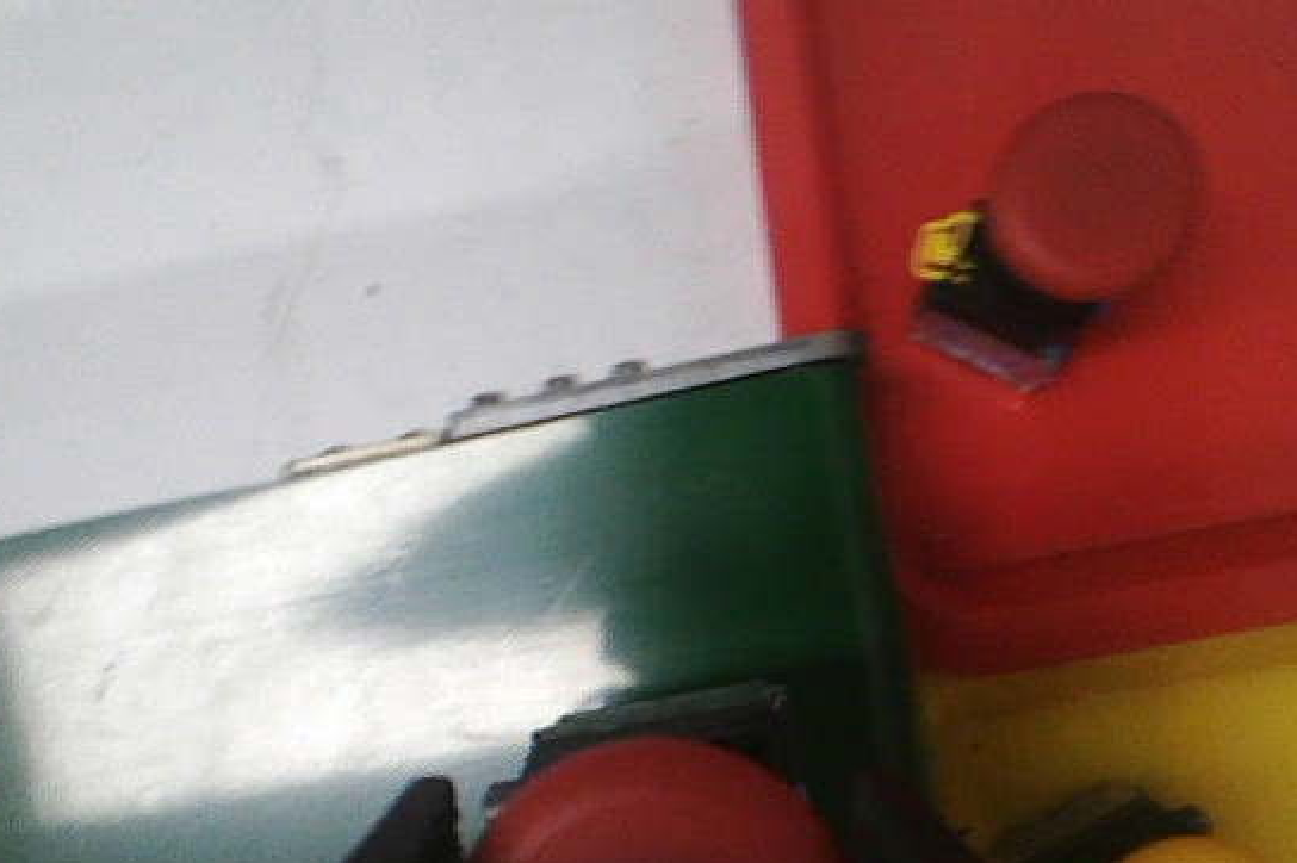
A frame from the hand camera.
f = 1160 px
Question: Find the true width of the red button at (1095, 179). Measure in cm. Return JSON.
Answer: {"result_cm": 3.5}

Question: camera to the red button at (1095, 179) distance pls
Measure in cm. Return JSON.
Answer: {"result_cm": 20.4}

